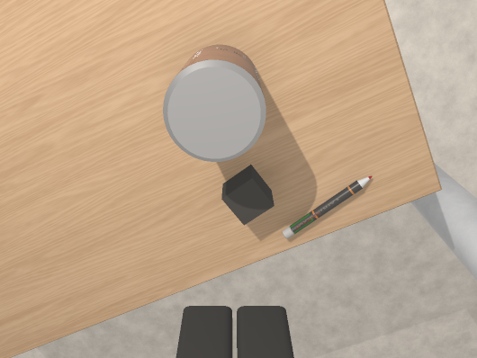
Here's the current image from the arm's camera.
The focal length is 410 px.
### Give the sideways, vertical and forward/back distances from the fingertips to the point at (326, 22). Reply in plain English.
8.2 centimeters right, 4.2 centimeters up and 33.1 centimeters forward, relative to the hand.

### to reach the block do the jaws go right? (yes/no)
yes

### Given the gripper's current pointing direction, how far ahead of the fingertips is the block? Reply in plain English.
About 29.5 centimeters, forward only.

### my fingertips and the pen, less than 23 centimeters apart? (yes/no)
no

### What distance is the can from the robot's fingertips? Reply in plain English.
It measures 22.3 centimeters.

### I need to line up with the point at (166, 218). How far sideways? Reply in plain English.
Should be 7.2 centimeters left.

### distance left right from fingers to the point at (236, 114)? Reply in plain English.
Looks like 0.2 centimeters right.

